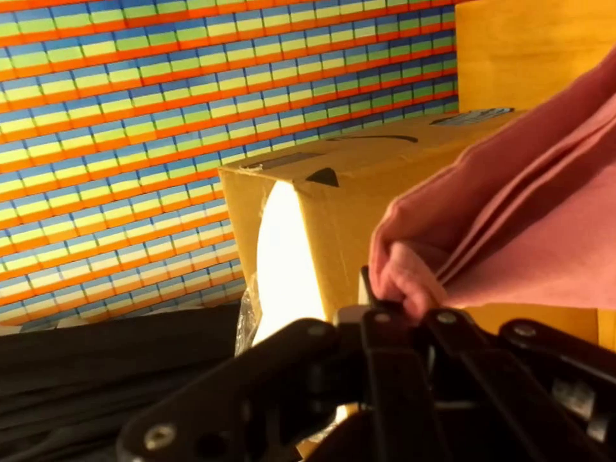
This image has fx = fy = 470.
> Give me the range from the camera to the point at (334, 54). (in centimetres) Format: JSON
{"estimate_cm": 80.8}
> Give me the range from the camera to the point at (385, 42). (in centimetres) Format: JSON
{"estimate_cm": 83.5}
> Give me the range from the camera to the point at (516, 383). (in centimetres) Format: JSON
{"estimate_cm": 9.4}
> Give me the range from the camera to the point at (430, 78). (in centimetres) Format: JSON
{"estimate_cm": 89.1}
